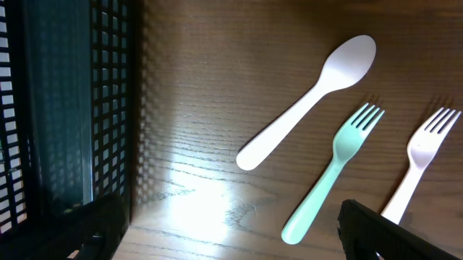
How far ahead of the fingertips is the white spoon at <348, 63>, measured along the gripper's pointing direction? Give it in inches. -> 5.3 in
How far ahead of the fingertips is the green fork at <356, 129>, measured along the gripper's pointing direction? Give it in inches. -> 4.8 in
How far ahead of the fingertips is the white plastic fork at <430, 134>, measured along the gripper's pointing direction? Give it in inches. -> 4.6 in
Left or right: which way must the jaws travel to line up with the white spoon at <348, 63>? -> right
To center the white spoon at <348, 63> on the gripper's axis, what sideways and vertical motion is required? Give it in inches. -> 4.0 in to the right, then 1.5 in up
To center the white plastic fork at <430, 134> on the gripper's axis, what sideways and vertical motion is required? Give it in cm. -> 18.0 cm to the right, then 2.0 cm down
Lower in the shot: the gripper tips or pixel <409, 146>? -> the gripper tips
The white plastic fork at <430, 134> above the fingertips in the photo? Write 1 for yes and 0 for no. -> 1
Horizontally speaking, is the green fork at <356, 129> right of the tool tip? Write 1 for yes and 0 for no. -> 1
